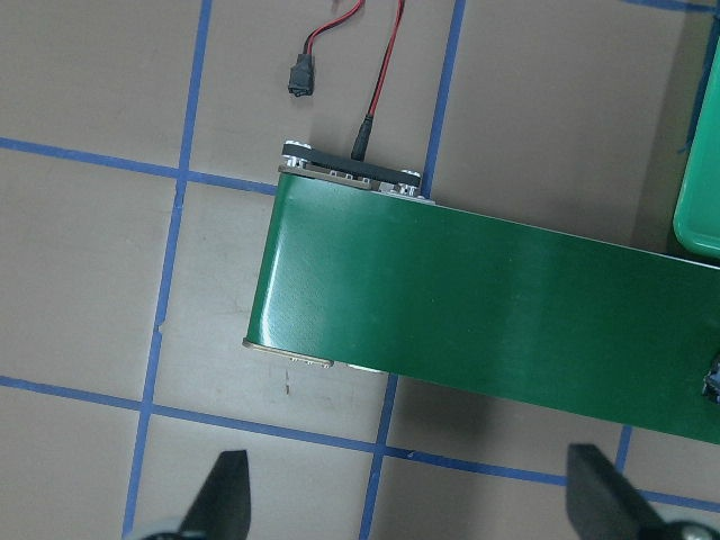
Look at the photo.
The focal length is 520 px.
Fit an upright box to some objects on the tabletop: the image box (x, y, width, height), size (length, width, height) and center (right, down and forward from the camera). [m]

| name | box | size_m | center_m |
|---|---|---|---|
| black cable connector | [288, 54, 26, 43] | [0.037, 0.023, 0.016] | [-0.055, -0.185, 0.499] |

